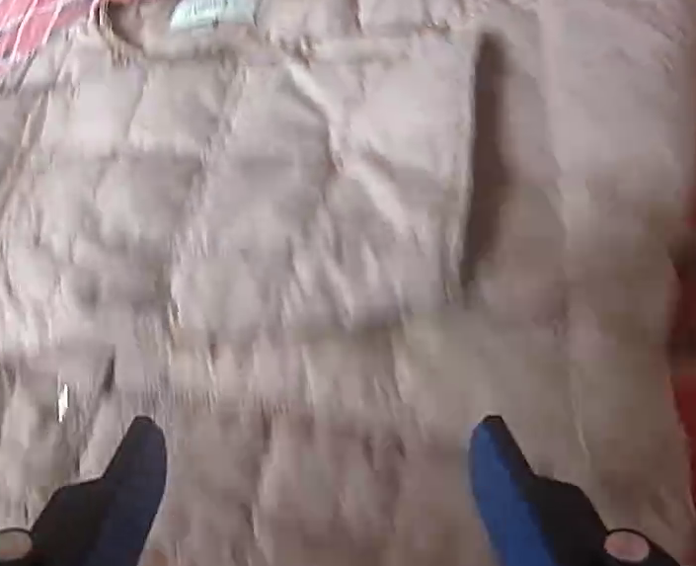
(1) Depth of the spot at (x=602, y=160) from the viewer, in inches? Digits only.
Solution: 8.1
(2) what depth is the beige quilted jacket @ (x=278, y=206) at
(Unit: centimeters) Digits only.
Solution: 26.0
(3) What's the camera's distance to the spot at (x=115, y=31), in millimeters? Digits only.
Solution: 349
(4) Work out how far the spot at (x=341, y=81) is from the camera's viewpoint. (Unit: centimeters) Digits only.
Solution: 27.5
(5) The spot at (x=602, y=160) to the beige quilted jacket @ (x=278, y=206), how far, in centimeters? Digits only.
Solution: 13.6
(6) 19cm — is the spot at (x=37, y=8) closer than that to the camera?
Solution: no
